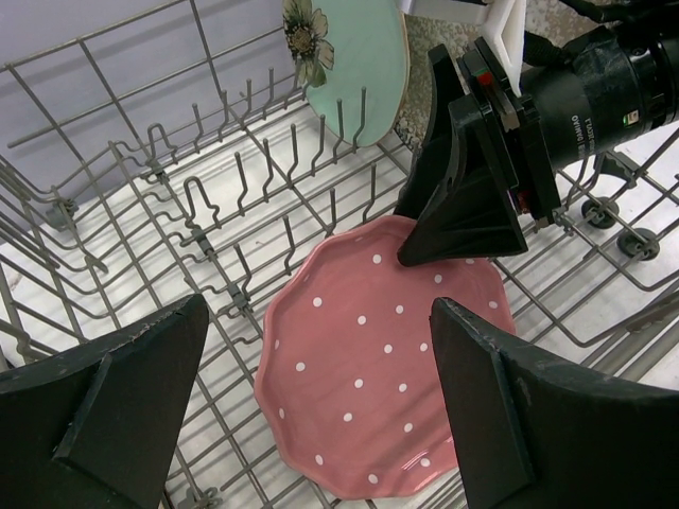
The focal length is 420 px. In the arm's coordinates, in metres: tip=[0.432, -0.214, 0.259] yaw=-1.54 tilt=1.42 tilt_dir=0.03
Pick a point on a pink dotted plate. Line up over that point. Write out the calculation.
Pink dotted plate: pixel (350, 397)
Spot straight below the gripper: (329, 399)
Gap right in the image ≈ 0.015 m
Gap up in the image ≈ 0.003 m
Image right, in the arm's axes = (cos(yaw), sin(yaw)) = (cos(-1.54), sin(-1.54)) = (0.031, -1.000)
Image up, in the arm's axes = (-sin(yaw), cos(yaw)) = (1.000, 0.031)
Move = gap right × image right + gap up × image up = 0.015 × (0.031, -1.000) + 0.003 × (1.000, 0.031) = (0.003, -0.015) m
New position = tip + move = (0.432, -0.214) + (0.003, -0.015) = (0.435, -0.229) m
Distance to move = √(0.003² + (-0.015)²) = 0.015 m
Lined up before the move (within 0.02 m)? 0.015 < 0.02, so yes
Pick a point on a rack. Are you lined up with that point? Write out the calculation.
Rack: pixel (220, 200)
Spot straight below the gripper: (329, 399)
Gap right in the image ≈ -0.118 m
Gap up in the image ≈ 0.216 m
Image right, in the arm's axes = (cos(yaw), sin(yaw)) = (cos(-1.54), sin(-1.54)) = (0.031, -1.000)
Image up, in the arm's axes = (-sin(yaw), cos(yaw)) = (1.000, 0.031)
Move = gap right × image right + gap up × image up = -0.118 × (0.031, -1.000) + 0.216 × (1.000, 0.031) = (0.212, 0.125) m
New position = tip + move = (0.432, -0.214) + (0.212, 0.125) = (0.644, -0.089) m
Distance to move = √(0.212² + 0.125²) = 0.246 m
Lined up (within 0.02 m)? 0.246 ≥ 0.02, so no
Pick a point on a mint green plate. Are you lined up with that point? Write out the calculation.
Mint green plate: pixel (347, 45)
Spot straight below the gripper: (329, 399)
Gap right in the image ≈ 0.018 m
Gap up in the image ≈ 0.320 m
Image right, in the arm's axes = (cos(yaw), sin(yaw)) = (cos(-1.54), sin(-1.54)) = (0.031, -1.000)
Image up, in the arm's axes = (-sin(yaw), cos(yaw)) = (1.000, 0.031)
Move = gap right × image right + gap up × image up = 0.018 × (0.031, -1.000) + 0.320 × (1.000, 0.031) = (0.321, -0.008) m
New position = tip + move = (0.432, -0.214) + (0.321, -0.008) = (0.753, -0.222) m
Distance to move = √(0.321² + (-0.008)²) = 0.321 m
Lined up (within 0.02 m)? 0.321 ≥ 0.02, so no
